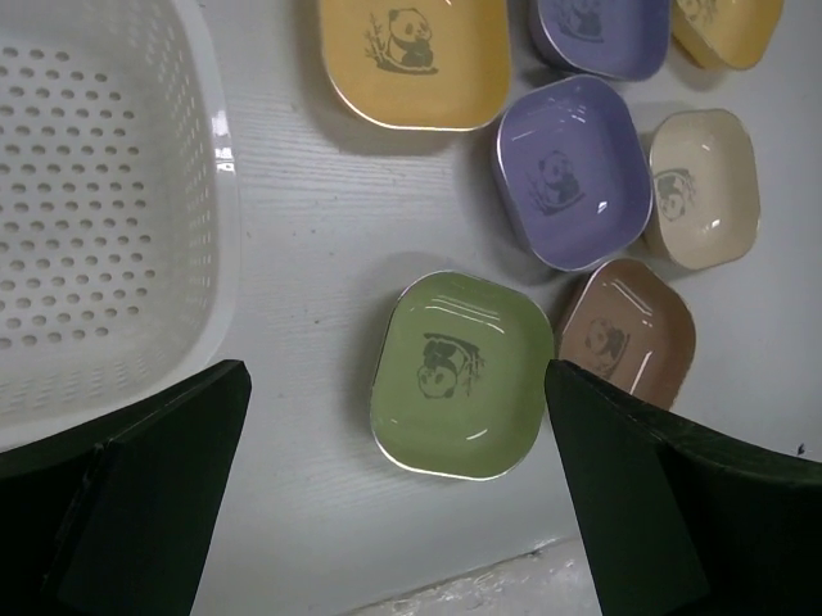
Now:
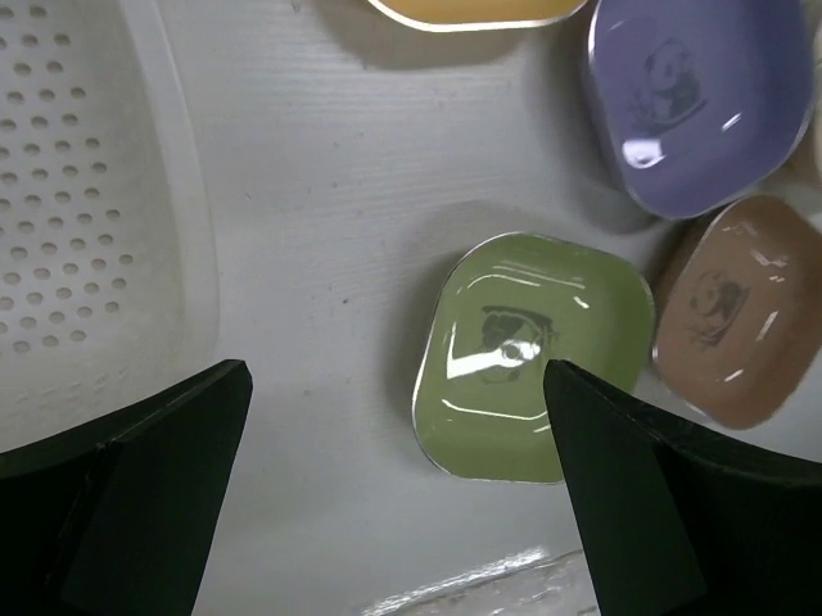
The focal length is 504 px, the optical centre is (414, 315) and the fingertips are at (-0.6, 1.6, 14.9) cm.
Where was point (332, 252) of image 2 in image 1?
[308, 282]
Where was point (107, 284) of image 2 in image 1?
[132, 291]
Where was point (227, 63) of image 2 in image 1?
[242, 140]
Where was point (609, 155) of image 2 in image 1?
[517, 225]
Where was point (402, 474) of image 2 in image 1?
[358, 473]
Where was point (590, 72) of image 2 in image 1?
[499, 165]
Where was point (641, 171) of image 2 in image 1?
[541, 238]
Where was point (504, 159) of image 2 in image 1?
[439, 222]
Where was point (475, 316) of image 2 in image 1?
[418, 340]
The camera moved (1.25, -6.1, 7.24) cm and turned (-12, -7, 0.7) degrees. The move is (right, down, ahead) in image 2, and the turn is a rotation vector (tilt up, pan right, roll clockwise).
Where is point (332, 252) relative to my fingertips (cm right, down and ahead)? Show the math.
In image 1: (308, 282)
Lens distortion: small
Without the rotation = (308, 282) rotated by (12, 7, -0.7) degrees = (368, 175)
Parallax in y = 175 - 252 = -77 px
Pixels from centre = 175 - 315 = -140 px
Depth = (focal length * move down - pixels from centre * move ahead) / parallax = (504 * (-6.1) - (-140) * 7.24) / (-77) = (-3074.4 - (-1013.6)) / (-77) = -2060.8 / (-77) = 26.8 cm
Right of the camera = (x - centre x) * depth / focal length = (332 - 414) * 26.8 / 504 = -4.4 cm
Down from the camera = (y - centre y) * depth / focal length = (252 - 315) * 26.8 / 504 = -3.4 cm
Offset = (right, down, depth) - fingertips = (-4.4, -3.4, 26.8) - (-0.6, 1.6, 14.9) = (-3.8, -5.0, 11.9) cm
If I closed now, would that point be between the fingertips? no
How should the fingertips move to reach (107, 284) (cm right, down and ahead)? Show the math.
In image 1: (132, 291)
Lens distortion: small
Without the rotation = (132, 291) rotated by (12, 7, -0.7) degrees = (200, 190)
Parallax in y = 190 - 284 = -94 px
Pixels from centre = 190 - 315 = -125 px
Depth = (focal length * move down - pixels from centre * move ahead) / parallax = (504 * (-6.1) - (-125) * 7.24) / (-94) = (-3074.4 - (-905)) / (-94) = -2169.4 / (-94) = 23.1 cm
Right of the camera ~ -14.3 cm
Down from the camera ~ -1.4 cm
Offset = (right, down, depth) - fingertips = (-14.3, -1.4, 23.1) - (-0.6, 1.6, 14.9) = (-13.7, -3.0, 8.2) cm
If I closed now, would that point be between the fingertips? no
